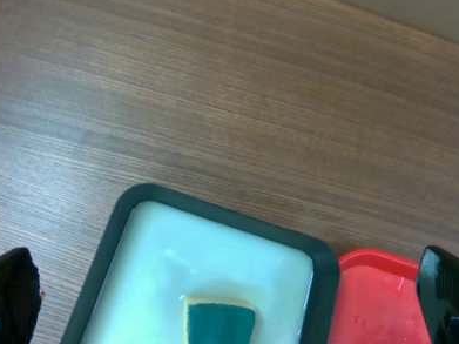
Homework: given the wrist camera view, must the robot's hand move up or down to point directly at the sponge?

down

How far away along the pointing direction is the sponge from the gripper fingertips? Answer in millimetres. Roughly is fine. Leave out the unit.

126

Determine the left-right offset of the sponge from the fingertips. Answer in millimetres. Roughly is fine. Leave out the unit. Use signs: + is right.

-5

